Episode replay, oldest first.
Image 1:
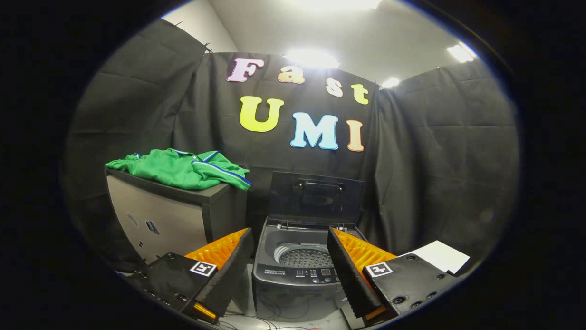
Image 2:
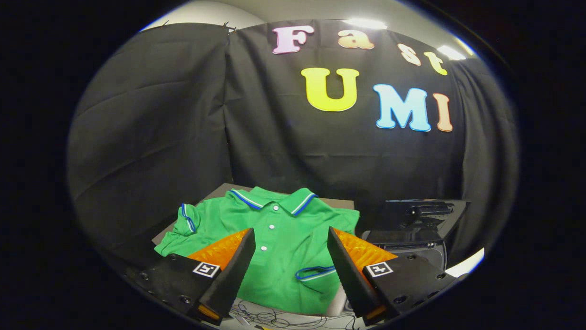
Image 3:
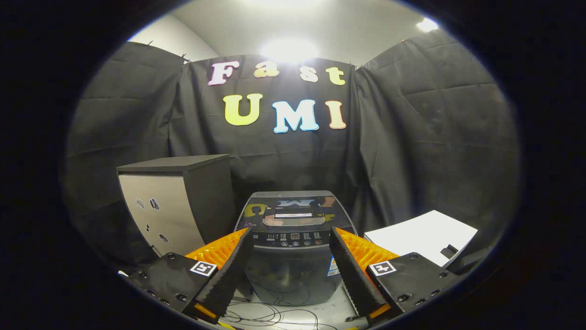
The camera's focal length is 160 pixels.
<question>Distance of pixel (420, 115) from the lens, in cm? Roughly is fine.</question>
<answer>68 cm</answer>
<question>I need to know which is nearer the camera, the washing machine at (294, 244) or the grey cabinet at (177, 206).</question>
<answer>the grey cabinet</answer>
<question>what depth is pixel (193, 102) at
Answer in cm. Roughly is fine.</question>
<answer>100 cm</answer>
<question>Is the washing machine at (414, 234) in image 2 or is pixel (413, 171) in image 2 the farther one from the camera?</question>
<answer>pixel (413, 171) in image 2</answer>
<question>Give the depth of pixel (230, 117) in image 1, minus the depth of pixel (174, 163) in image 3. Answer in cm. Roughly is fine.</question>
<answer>67 cm</answer>
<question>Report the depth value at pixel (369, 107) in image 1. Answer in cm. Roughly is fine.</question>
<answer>123 cm</answer>
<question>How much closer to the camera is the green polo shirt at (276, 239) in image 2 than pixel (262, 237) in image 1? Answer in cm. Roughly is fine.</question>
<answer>22 cm</answer>
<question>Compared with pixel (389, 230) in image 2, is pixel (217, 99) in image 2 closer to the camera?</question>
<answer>no</answer>
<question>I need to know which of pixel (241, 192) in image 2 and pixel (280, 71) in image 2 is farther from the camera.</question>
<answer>pixel (280, 71) in image 2</answer>
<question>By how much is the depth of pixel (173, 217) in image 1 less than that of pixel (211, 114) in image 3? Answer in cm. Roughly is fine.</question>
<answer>86 cm</answer>
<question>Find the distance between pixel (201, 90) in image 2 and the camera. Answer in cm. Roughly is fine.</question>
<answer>65 cm</answer>
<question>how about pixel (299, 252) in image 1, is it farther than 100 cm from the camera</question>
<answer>no</answer>
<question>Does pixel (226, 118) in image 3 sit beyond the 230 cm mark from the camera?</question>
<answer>no</answer>
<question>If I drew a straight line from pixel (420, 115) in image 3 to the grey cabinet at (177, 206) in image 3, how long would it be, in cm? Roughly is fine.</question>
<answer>127 cm</answer>
